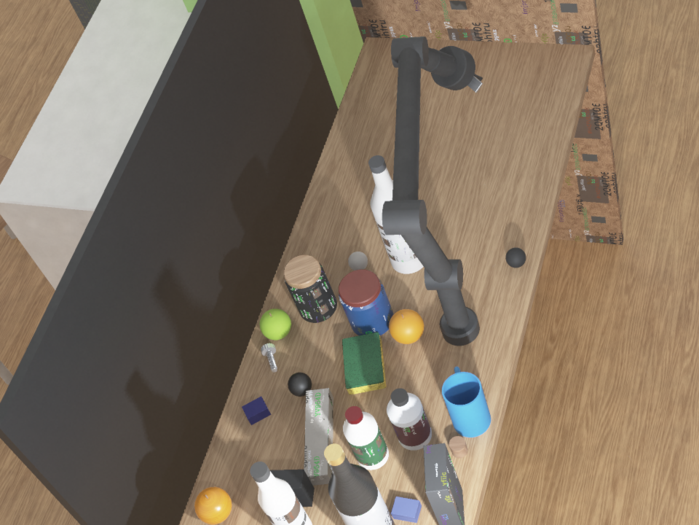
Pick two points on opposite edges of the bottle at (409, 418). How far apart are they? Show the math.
Real size ≈ 6.2 cm
Opposite edges: (392, 425), (425, 412)
Size in pixels = √((425 − 392)² + (425 − 412)²) = 35 px
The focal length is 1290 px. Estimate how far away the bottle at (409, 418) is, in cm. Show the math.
Depth = focal length × real size ÷ size in pixels = 1290 × 6.2 ÷ 35 = 228.5 cm
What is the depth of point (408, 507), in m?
2.238
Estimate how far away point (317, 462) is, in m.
2.320
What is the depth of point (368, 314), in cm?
242.9
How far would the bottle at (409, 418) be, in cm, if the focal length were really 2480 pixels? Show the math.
Depth = focal length × real size ÷ size in pixels = 2480 × 6.2 ÷ 35 = 439.3 cm
